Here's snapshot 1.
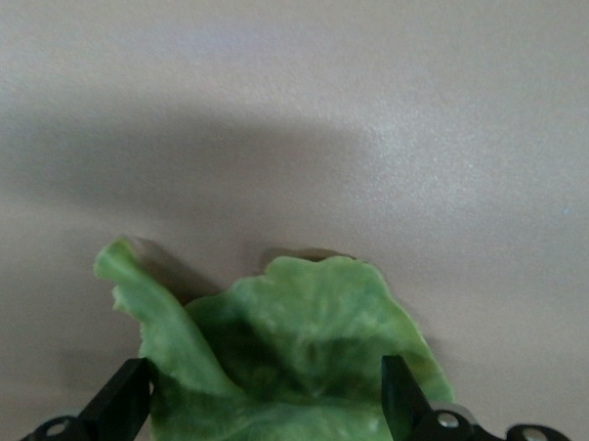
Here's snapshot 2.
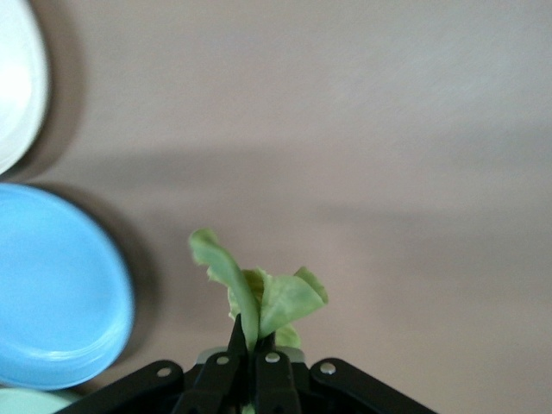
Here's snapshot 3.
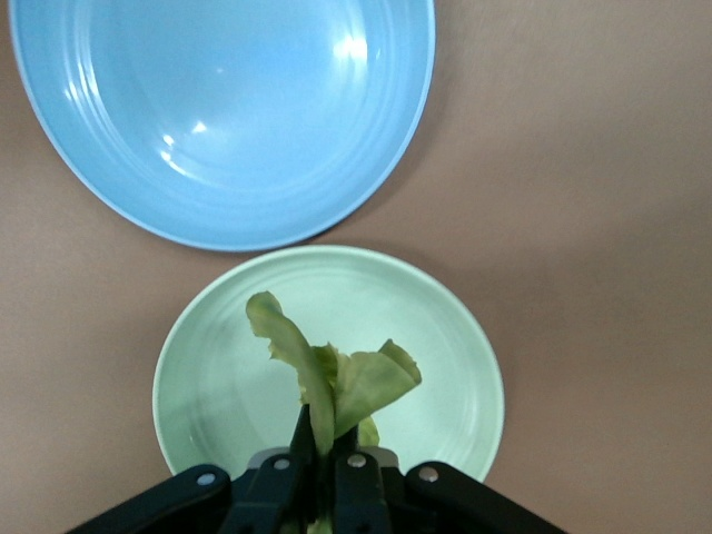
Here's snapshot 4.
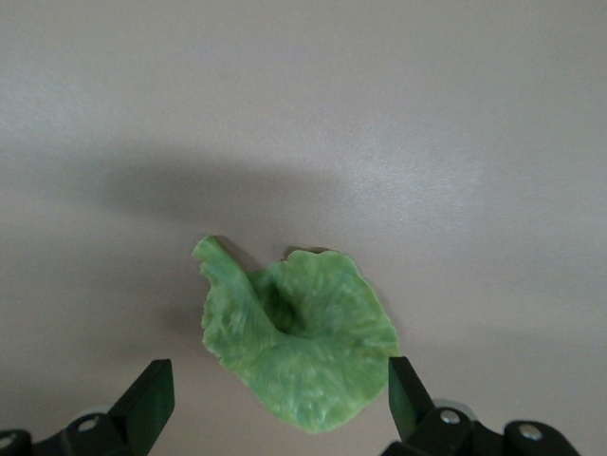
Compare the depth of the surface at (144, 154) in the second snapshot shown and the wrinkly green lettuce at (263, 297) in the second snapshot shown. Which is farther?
the surface at (144, 154) in the second snapshot shown
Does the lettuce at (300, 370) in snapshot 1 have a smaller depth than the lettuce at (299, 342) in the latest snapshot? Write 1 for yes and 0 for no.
1
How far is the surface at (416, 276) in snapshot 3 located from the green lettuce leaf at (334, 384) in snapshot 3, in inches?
about 3.7 inches
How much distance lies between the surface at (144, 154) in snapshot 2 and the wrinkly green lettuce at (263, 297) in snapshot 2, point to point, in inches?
about 7.4 inches
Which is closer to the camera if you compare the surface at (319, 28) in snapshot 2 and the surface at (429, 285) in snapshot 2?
the surface at (319, 28) in snapshot 2
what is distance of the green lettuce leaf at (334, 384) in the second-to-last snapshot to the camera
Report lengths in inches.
about 5.6 inches
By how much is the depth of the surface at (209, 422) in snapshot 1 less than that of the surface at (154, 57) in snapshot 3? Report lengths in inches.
3.5 inches
